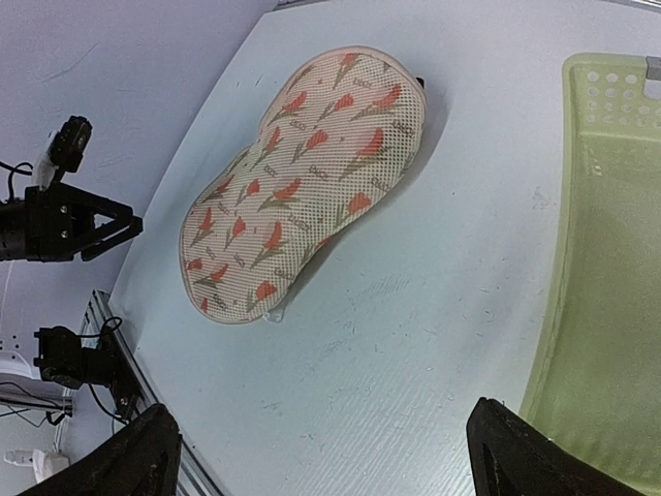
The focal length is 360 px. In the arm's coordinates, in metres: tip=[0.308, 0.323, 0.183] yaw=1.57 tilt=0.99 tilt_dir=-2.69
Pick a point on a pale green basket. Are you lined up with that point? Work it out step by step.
Pale green basket: pixel (593, 393)
Going straight down, the gripper lands at: (465, 396)
Offset right in the image ≈ 0.097 m
Offset up in the image ≈ -0.013 m
Image right, in the arm's axes = (cos(yaw), sin(yaw)) = (cos(1.57), sin(1.57)) = (0.001, 1.000)
Image up, in the arm's axes = (-sin(yaw), cos(yaw)) = (-1.000, 0.001)
Move = offset right × image right + offset up × image up = 0.097 × (0.001, 1.000) + (-0.013) × (-1.000, 0.001) = (0.013, 0.097) m
Target = tip + move = (0.308, 0.323) + (0.013, 0.097) = (0.321, 0.420) m
Length of the move = √(0.013² + 0.097²) = 0.098 m
Lined up (within 0.02 m)? 0.098 ≥ 0.02, so no
